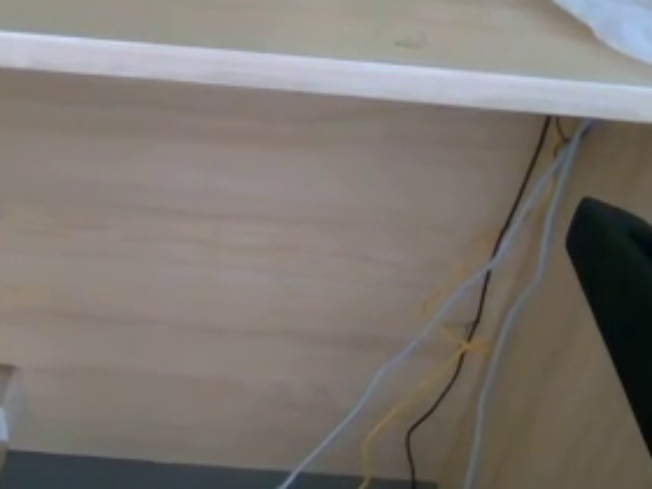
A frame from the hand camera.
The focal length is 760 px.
- depth of the spot at (82, 345)
- 115.3 centimeters
- how far away is the spot at (98, 82) from the camera in this shot
- 88.0 centimeters
- For this image, determine the depth of the spot at (587, 487).
- 89.6 centimeters
- Is the spot at (397, 431) nearer to the camera than the spot at (171, 175), or the other way round?
- the spot at (171, 175)
- camera to the spot at (480, 380) distance pls
- 120.4 centimeters
